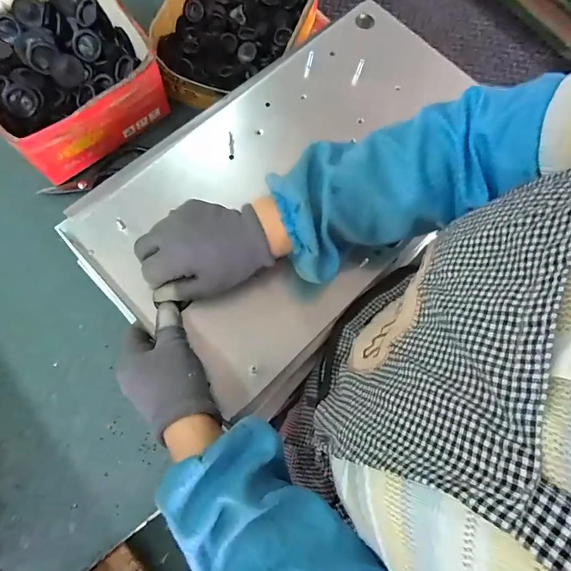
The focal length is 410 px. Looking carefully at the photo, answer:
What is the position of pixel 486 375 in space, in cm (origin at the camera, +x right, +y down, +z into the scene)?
(9.4, 4.1, 20.4)

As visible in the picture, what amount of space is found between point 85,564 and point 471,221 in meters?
0.505

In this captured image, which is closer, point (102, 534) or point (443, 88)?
point (102, 534)

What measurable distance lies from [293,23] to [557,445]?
0.621 metres

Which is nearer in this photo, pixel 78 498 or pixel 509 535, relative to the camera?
pixel 509 535

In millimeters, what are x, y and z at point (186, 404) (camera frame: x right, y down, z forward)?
(-78, 92, 321)

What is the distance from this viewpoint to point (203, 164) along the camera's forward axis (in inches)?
17.83

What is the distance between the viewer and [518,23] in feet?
5.798

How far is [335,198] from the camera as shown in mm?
352

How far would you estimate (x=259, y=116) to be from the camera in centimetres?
46.5

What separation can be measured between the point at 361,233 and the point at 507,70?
1.769m

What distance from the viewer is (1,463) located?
0.452m

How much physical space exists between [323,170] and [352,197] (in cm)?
3.4

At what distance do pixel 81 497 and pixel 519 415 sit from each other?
1.517 feet

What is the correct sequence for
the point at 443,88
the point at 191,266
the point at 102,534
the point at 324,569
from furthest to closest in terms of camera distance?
the point at 443,88
the point at 102,534
the point at 191,266
the point at 324,569

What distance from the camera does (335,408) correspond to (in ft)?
0.975

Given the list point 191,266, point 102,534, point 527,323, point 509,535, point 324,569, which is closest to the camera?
point 509,535

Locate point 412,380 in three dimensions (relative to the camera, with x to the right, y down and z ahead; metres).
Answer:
(0.070, 0.052, 0.237)

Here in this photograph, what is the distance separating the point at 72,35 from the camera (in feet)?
1.811

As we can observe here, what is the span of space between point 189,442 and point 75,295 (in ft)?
0.976

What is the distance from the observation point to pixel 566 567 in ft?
0.491

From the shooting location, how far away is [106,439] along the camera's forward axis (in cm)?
47.0

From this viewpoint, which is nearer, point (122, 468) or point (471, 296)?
point (471, 296)
